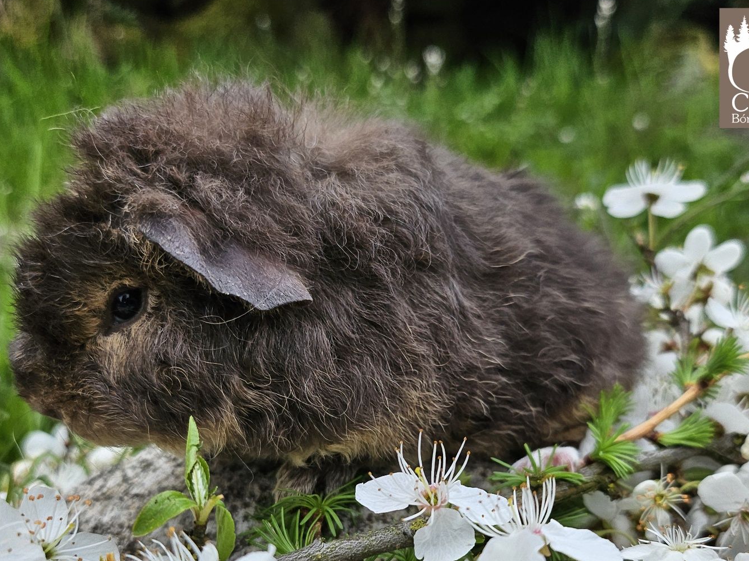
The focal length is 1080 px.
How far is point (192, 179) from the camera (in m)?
0.241
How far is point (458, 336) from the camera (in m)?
0.250
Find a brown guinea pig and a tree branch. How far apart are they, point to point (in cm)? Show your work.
Brown guinea pig: at (309, 287), depth ≈ 24.2 cm
Tree branch: at (346, 548), depth ≈ 21.1 cm
Offset in the image plane ≈ 5.5 cm
Depth offset = 24.2 - 21.1 = 3.1 cm
Distance = sqrt(offset in the image plane^2 + depth offset^2) = sqrt(5.5^2 + 3.1^2) = 6.3 cm
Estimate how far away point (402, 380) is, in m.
0.245
